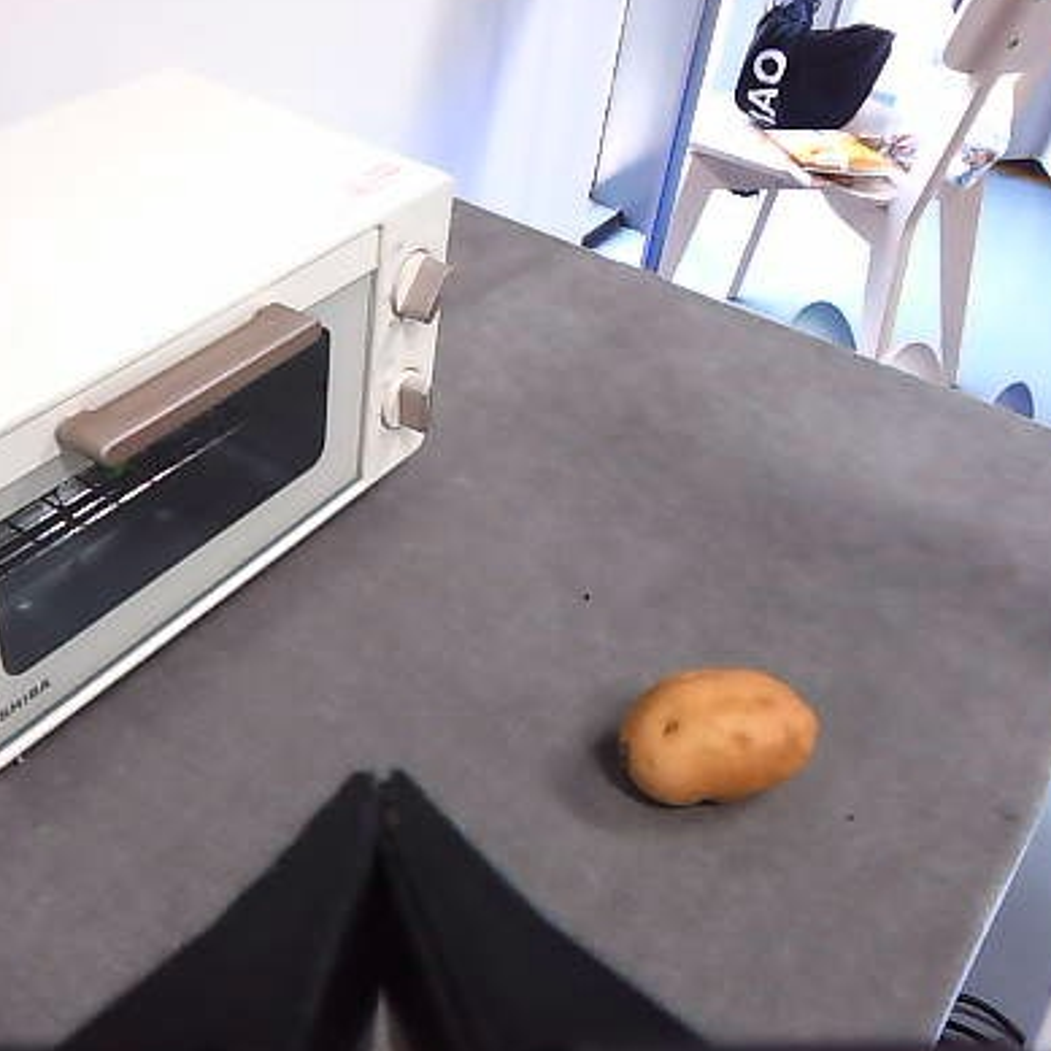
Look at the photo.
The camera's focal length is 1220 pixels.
Operator: what depth is the white chair at
(in mm)
Robot: 1628
Operator: Please estimate the real-world length of the brown potato, taking its longest visible dimension. (in mm)
Robot: 96
Operator: Before I do anything, I need to know how wide the brown potato is. (in mm)
Robot: 62
Operator: Where along the depth axis is the oven, counting from the camera in mm?
Robot: 471
